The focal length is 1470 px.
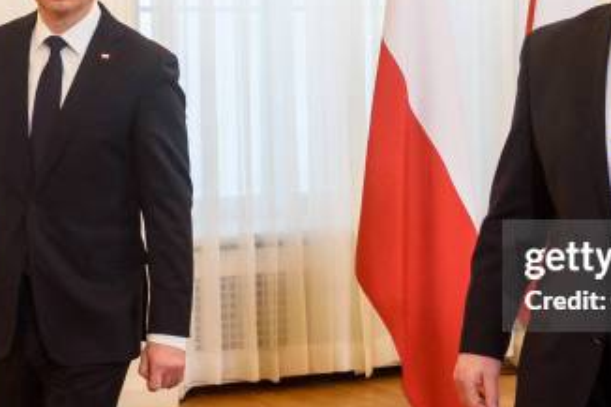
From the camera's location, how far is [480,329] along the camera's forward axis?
8.52 feet

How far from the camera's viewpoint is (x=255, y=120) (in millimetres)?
6855

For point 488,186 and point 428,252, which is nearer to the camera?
point 428,252

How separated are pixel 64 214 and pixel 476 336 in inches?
41.2

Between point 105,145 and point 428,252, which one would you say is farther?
point 428,252

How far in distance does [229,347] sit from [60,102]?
3.73m

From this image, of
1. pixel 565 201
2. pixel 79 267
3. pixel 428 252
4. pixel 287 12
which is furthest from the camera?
pixel 287 12

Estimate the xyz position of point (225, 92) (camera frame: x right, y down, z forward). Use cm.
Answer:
(-37, -51, 680)

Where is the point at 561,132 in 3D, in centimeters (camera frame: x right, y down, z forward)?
(44, -12, 253)

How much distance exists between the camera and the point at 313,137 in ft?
22.7

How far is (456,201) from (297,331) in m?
2.09

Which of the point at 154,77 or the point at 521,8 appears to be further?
the point at 521,8

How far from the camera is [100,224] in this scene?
3230 millimetres

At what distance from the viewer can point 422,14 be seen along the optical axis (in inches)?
197

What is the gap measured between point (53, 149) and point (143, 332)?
45cm

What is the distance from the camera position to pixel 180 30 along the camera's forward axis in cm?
668

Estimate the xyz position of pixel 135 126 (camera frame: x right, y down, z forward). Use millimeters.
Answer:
(-374, -170, 3263)

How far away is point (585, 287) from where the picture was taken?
249 cm

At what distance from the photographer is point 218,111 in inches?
267

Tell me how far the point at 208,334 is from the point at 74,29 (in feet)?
11.7

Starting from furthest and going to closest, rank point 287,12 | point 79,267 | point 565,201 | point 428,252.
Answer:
point 287,12
point 428,252
point 79,267
point 565,201

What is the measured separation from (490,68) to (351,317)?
141cm

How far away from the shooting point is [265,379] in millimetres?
7008
